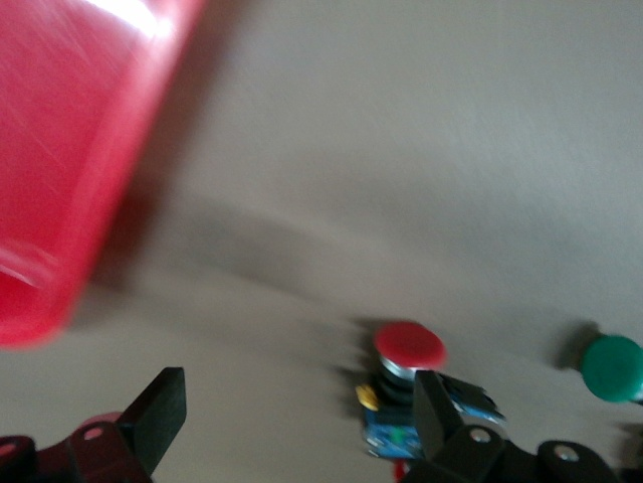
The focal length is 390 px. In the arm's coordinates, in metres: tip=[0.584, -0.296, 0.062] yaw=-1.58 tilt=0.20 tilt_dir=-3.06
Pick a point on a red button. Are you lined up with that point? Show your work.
Red button: at (405, 342)
Spot straight below the gripper: (304, 318)
Gap right in the image ~ 0.057 m
Gap up in the image ~ -0.009 m
Image right, in the arm's axes = (cos(yaw), sin(yaw)) = (cos(-1.58), sin(-1.58)) = (-0.009, -1.000)
Image up, in the arm's axes = (-sin(yaw), cos(yaw)) = (1.000, -0.009)
Move = gap right * image right + gap up * image up = 0.057 * (-0.009, -1.000) + (-0.009) * (1.000, -0.009) = (-0.010, -0.057) m
Goal = tip + move = (0.584, -0.296) + (-0.010, -0.057) = (0.574, -0.353) m
Distance to move = sqrt((-0.010)**2 + (-0.057)**2) = 0.058 m
Lined up (within 0.02 m)? 0.058 >= 0.02, so no
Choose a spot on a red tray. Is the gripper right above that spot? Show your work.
Red tray: at (87, 65)
Spot straight below the gripper: (304, 318)
Gap right in the image ~ -0.095 m
Gap up in the image ~ 0.138 m
Image right, in the arm's axes = (cos(yaw), sin(yaw)) = (cos(-1.58), sin(-1.58)) = (-0.009, -1.000)
Image up, in the arm's axes = (-sin(yaw), cos(yaw)) = (1.000, -0.009)
Move = gap right * image right + gap up * image up = -0.095 * (-0.009, -1.000) + 0.138 * (1.000, -0.009) = (0.139, 0.094) m
Goal = tip + move = (0.584, -0.296) + (0.139, 0.094) = (0.723, -0.202) m
Distance to move = sqrt(0.139**2 + 0.094**2) = 0.168 m
Lined up (within 0.02 m)? 0.168 >= 0.02, so no
